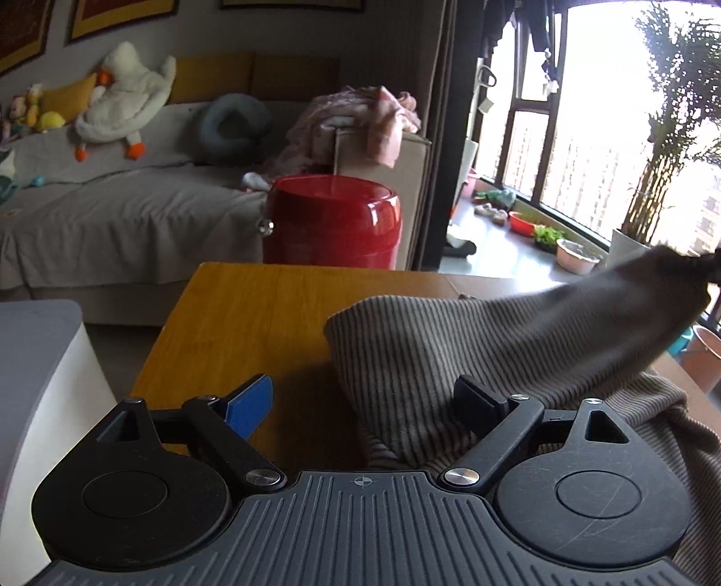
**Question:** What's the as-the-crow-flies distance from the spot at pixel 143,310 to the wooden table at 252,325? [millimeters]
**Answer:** 825 mm

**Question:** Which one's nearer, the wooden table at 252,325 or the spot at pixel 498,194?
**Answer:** The wooden table at 252,325

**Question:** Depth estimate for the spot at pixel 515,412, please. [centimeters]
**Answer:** 8.8 cm

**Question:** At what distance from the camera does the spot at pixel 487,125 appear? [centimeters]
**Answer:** 338.0 cm

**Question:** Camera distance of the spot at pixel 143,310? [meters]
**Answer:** 0.855 m

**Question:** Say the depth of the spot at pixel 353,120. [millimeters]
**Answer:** 748 mm

